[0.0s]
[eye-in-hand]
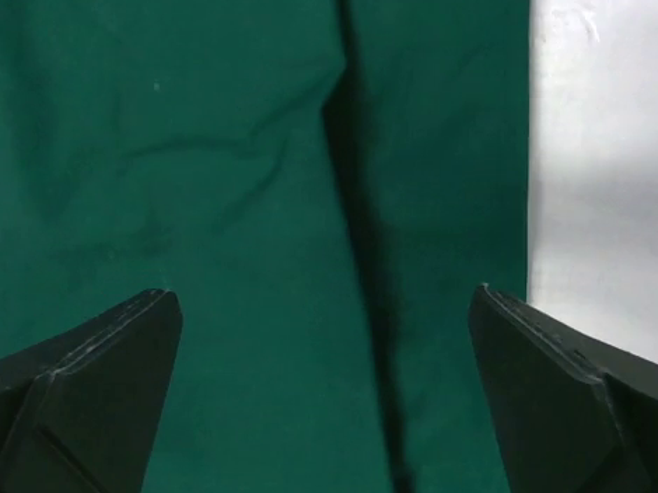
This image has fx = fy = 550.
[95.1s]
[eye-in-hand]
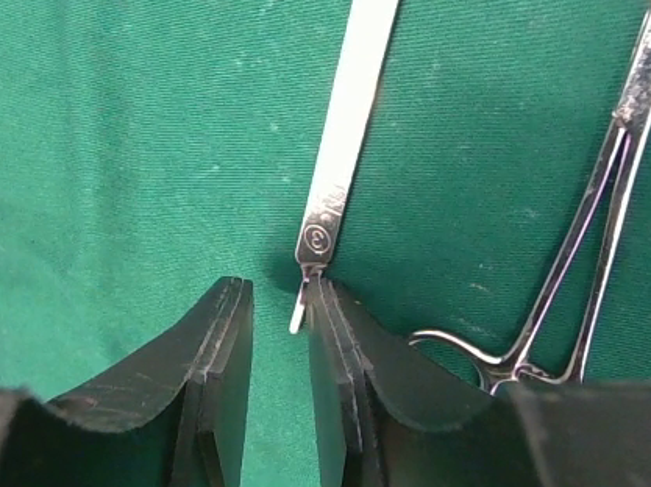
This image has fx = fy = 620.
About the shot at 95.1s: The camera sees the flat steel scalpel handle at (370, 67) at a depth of 4.8 inches.
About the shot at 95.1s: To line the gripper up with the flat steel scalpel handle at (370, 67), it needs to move 0.8 inches right.
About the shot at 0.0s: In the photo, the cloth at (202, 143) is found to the left of the gripper.
